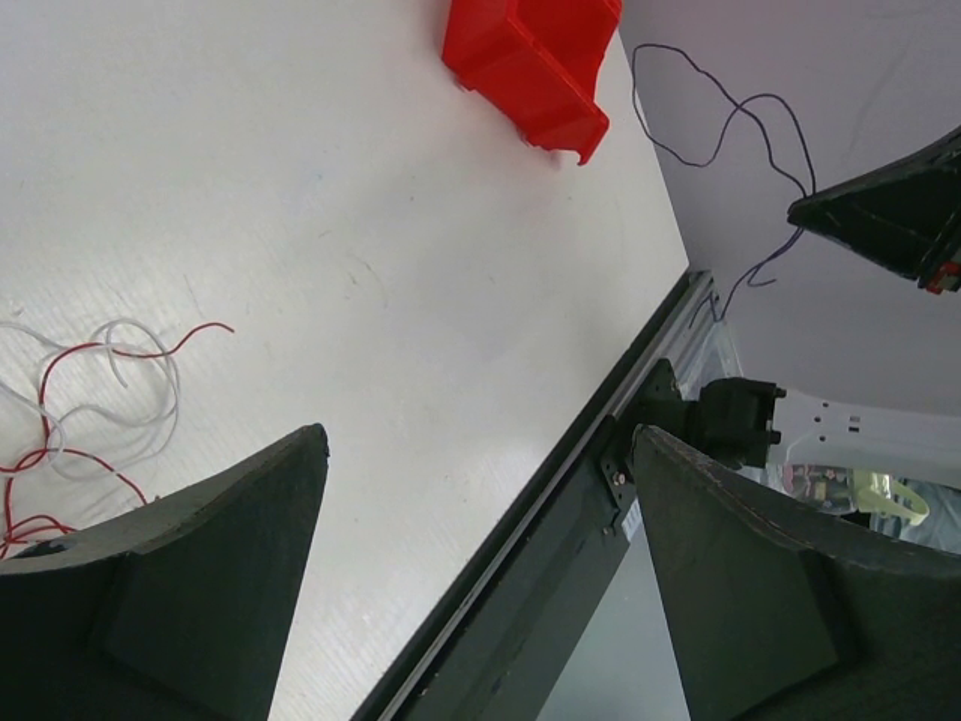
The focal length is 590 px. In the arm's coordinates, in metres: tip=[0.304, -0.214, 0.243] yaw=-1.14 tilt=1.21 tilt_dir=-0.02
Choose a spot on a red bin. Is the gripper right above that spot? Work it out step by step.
Red bin: pixel (529, 53)
Where the gripper would land: (146, 438)
Error right in the image: about 0.211 m
Error up in the image: about 0.280 m
Image right, in the arm's axes = (cos(yaw), sin(yaw)) = (cos(-1.14), sin(-1.14)) = (0.418, -0.909)
Image up, in the arm's axes = (-sin(yaw), cos(yaw)) = (0.909, 0.418)
Move = error right * image right + error up * image up = 0.211 * (0.418, -0.909) + 0.280 * (0.909, 0.418) = (0.343, -0.075) m
New position = tip + move = (0.304, -0.214) + (0.343, -0.075) = (0.647, -0.289) m
Length of the move = sqrt(0.343^2 + (-0.075)^2) = 0.351 m
Lined up (within 0.02 m)? 0.351 >= 0.02, so no
